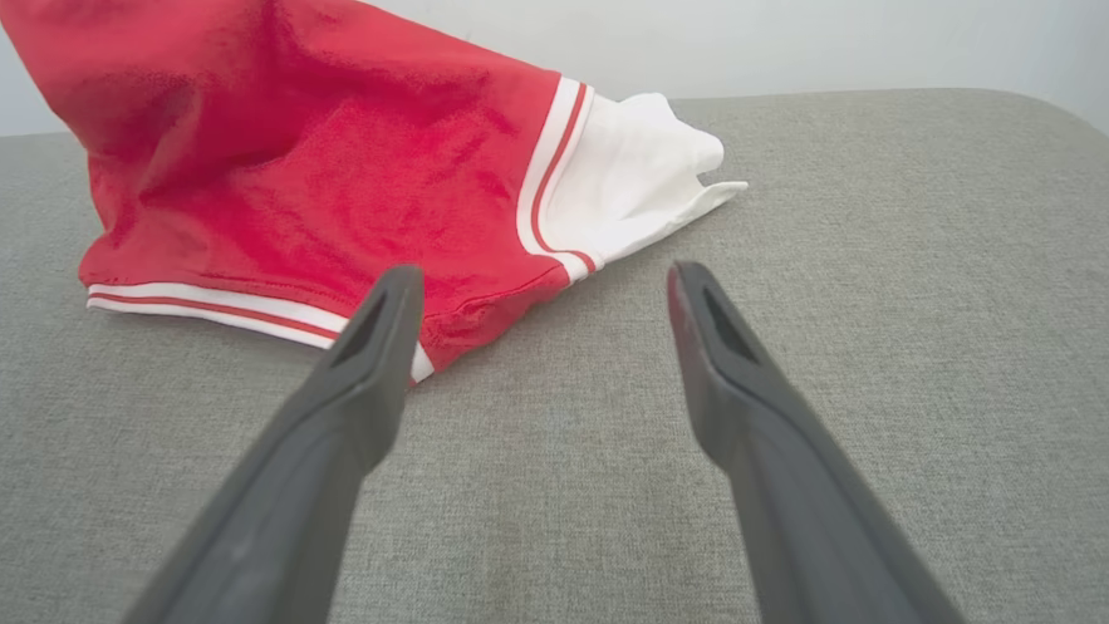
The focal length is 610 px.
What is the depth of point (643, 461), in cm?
21.9
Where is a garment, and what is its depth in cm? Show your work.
Position in the image: (289, 117)
Edges: (309, 345), (388, 12)
Size in pixels = √((388 − 309)² + (345 − 12)²) = 342 px
True size ≈ 14.5 cm
Distance = focal length × true size / size in pixels = 610 × 14.5 / 342 = 25.9 cm
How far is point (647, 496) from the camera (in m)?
0.21
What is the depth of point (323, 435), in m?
0.08
